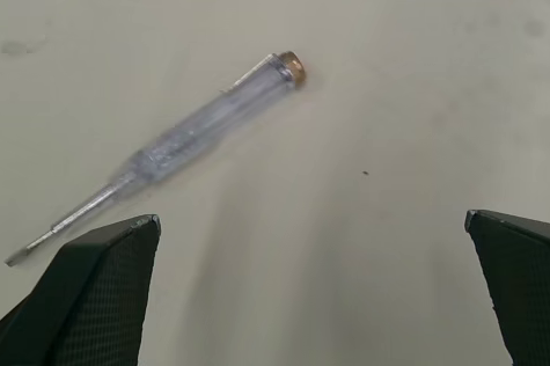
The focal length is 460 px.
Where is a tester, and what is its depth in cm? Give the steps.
Pixel: (187, 138)
Edges: (19, 262), (299, 60)
Span in the image = √((299 − 19)² + (262 − 60)²) = 345 px
Physical span ≈ 13.5 cm
Depth = focal length × physical span ÷ span in the image = 460 × 13.5 ÷ 345 = 18.0 cm
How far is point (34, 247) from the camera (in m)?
0.18
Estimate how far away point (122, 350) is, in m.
0.08
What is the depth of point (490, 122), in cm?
16.0
